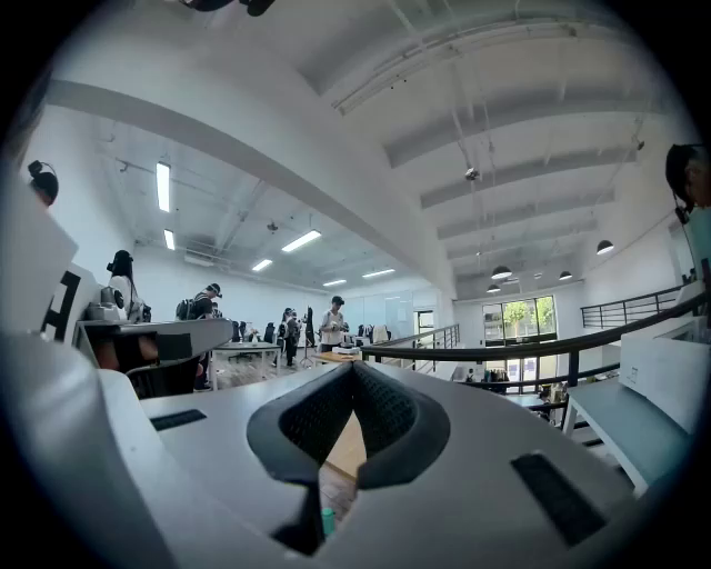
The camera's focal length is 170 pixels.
the depth at the point at x=416, y=207? 3.19 metres
Of the point at x=299, y=232 and the point at x=374, y=349, is the latter farther from the camera? Answer yes or no. no
Estimate how far from the lens the point at x=424, y=241 is. 3.33 metres
In this picture, how far from the camera is the point at x=412, y=169? 2.60 metres
Compute the depth of the point at x=504, y=206 in camera coordinates. 3.10 metres
How far off is the point at x=452, y=216 from whoever took this picture? 3.81 metres
